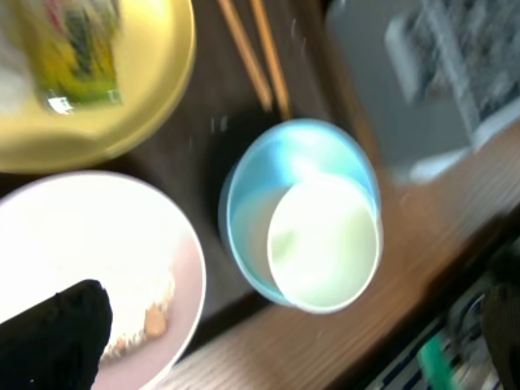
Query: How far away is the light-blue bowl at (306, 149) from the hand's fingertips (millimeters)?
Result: 219
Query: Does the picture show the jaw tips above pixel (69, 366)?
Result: yep
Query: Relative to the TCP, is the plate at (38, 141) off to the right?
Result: nope
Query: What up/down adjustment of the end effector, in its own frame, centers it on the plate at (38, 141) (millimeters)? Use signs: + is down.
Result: 23
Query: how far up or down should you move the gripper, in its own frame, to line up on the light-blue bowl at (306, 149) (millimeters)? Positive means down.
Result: 59
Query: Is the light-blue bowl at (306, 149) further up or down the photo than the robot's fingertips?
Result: up
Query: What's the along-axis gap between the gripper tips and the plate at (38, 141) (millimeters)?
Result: 143
